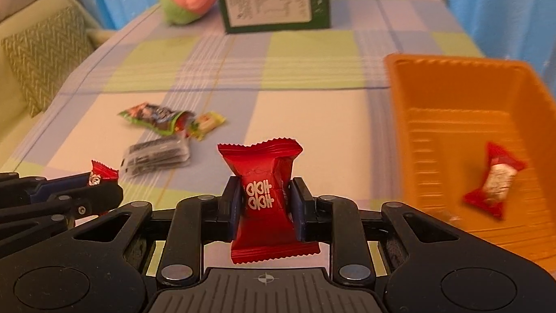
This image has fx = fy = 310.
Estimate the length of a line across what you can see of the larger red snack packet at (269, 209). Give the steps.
Physical span ≈ 5.3 cm
Edge pixels: (262, 142), (275, 258)
Span in pixels = √((275 − 262)² + (258 − 142)²) = 117 px
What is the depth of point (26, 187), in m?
0.14
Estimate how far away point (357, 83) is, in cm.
40.3
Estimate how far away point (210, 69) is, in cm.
47.7
